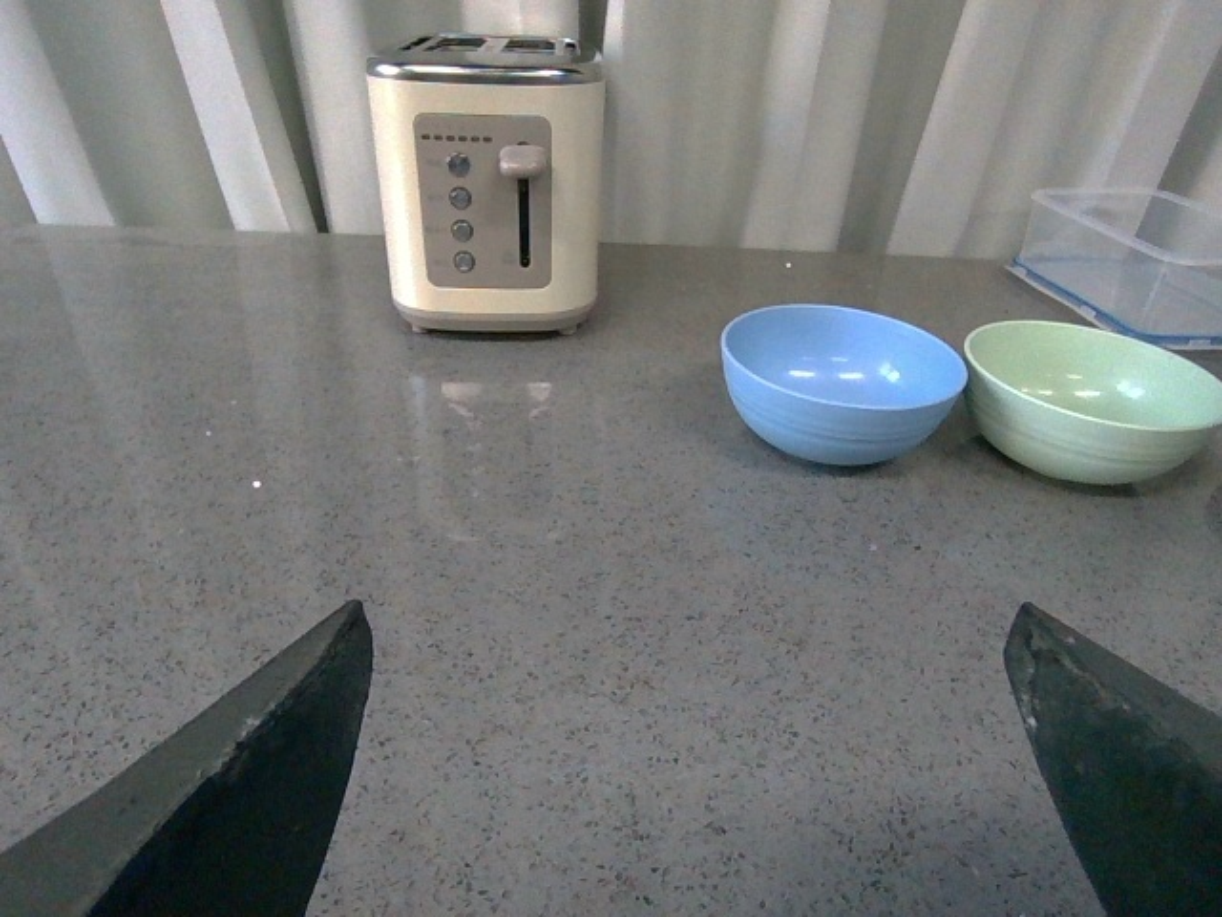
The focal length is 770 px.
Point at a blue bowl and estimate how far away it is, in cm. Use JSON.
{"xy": [833, 383], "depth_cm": 48.7}
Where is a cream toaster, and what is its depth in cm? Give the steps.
Position in the image: (485, 119)
Opposite edges: (379, 180), (600, 183)
Apparent size = √((600 − 379)² + (183 − 180)²) = 221 px
Actual size ≈ 14.5 cm
Distance = focal length × actual size / apparent size = 770 × 14.5 / 221 = 50.5 cm
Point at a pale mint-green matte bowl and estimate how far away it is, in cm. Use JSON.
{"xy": [1100, 430], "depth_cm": 37.7}
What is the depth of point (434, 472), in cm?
41.0
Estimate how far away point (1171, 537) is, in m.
0.391
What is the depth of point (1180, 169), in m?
0.761
